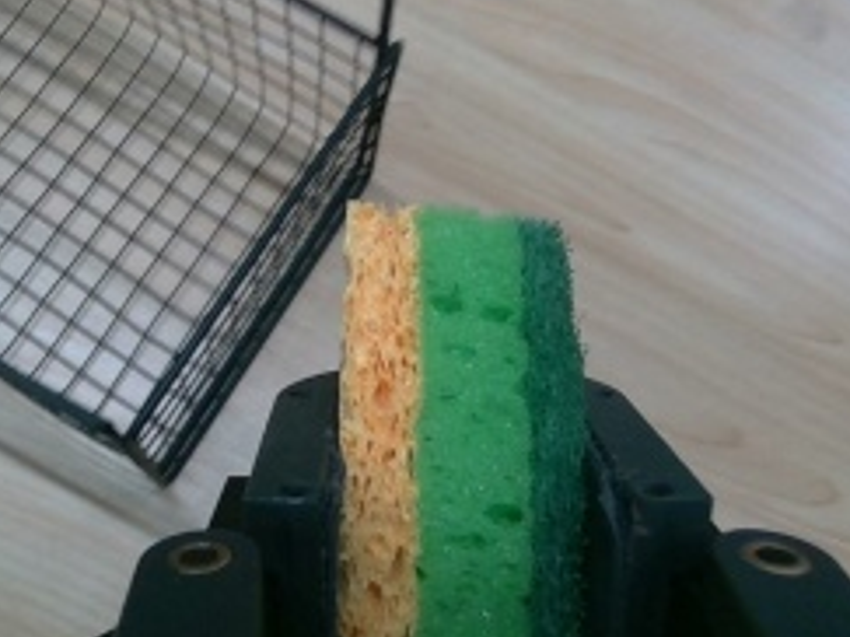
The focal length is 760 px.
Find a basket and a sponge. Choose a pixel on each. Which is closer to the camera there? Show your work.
Basket: pixel (54, 148), depth ~ 28.6 cm
Sponge: pixel (459, 369), depth ~ 8.2 cm
Depths: 8.2 < 28.6
Answer: sponge
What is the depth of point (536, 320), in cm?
8.5
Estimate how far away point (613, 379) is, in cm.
28.9
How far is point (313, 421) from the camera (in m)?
0.09
